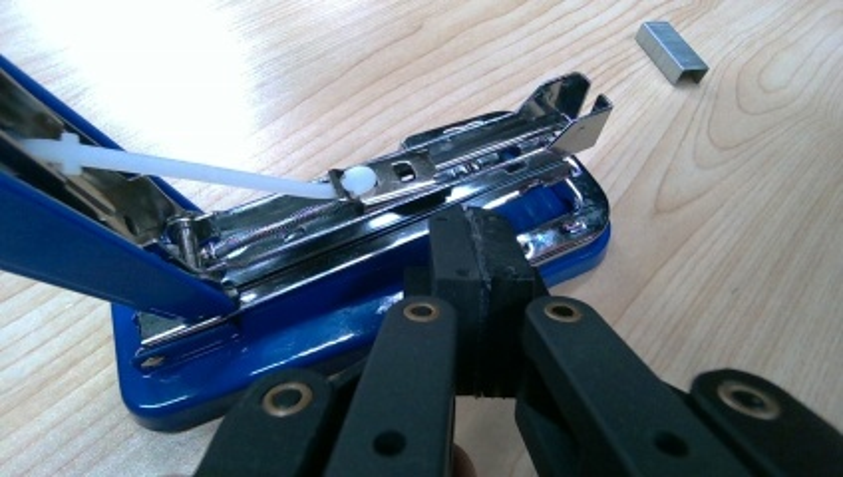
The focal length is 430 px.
If a wiper moved leftward across the whole photo, which would it pass later, the blue stapler or the loose staple strip?
The blue stapler.
If the photo were mistakenly rotated 180 degrees and then flipped left-to-right, which side of centre would the loose staple strip be on, right or left?
Right.
If this photo were turned upside down, which would then appear lower in it: the loose staple strip or the blue stapler?
The loose staple strip.
